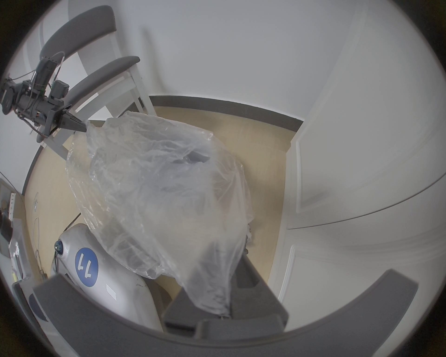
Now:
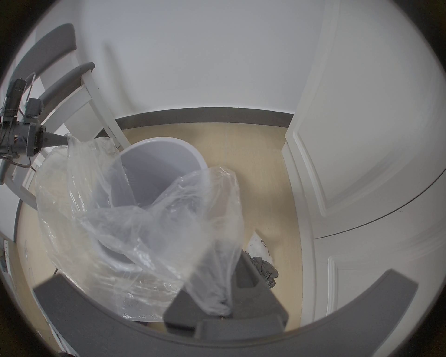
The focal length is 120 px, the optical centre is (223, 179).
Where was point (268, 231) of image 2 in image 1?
[255, 214]
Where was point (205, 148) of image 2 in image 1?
[221, 137]
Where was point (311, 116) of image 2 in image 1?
[311, 130]
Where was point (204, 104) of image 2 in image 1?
[227, 97]
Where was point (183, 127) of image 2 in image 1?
[206, 115]
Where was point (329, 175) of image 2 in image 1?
[309, 182]
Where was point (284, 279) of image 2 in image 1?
[258, 256]
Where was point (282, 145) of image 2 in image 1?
[288, 148]
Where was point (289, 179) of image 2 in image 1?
[285, 178]
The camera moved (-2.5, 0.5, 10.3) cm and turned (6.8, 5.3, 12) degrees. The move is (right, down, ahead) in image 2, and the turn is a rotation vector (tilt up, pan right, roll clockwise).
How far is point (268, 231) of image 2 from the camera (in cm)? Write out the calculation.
Match in image 1: (255, 214)
Lens distortion: too large to triangulate
Depth by eye ≈ 34.7 cm
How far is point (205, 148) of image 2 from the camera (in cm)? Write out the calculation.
Match in image 1: (221, 137)
Lens distortion: small
With the camera's turn undone = (221, 137) rotated by (-6.8, -5.3, -12) degrees = (203, 154)
Disparity in y = 154 - 148 = 6 px, too small to triangulate
Depth by eye ≈ 53.1 cm
